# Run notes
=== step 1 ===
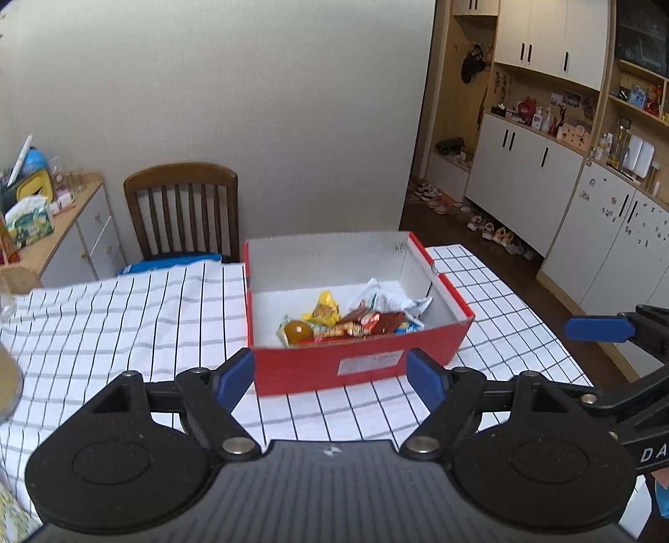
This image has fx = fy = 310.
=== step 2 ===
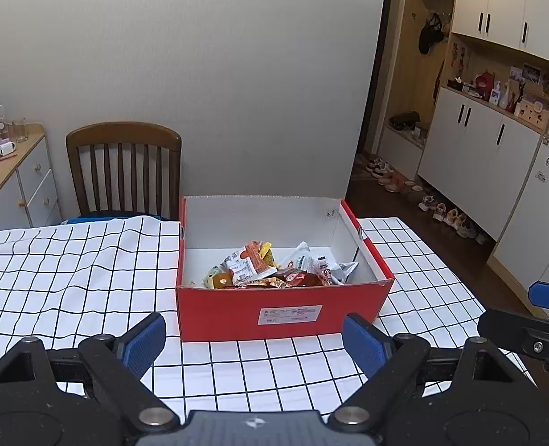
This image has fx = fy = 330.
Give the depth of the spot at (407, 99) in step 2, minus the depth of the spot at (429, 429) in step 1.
282.4 cm
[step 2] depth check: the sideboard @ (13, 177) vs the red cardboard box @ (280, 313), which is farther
the sideboard
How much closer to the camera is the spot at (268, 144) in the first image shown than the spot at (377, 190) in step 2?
162.4 cm
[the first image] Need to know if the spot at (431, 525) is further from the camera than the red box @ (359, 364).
no
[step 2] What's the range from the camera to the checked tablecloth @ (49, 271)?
46.6 cm
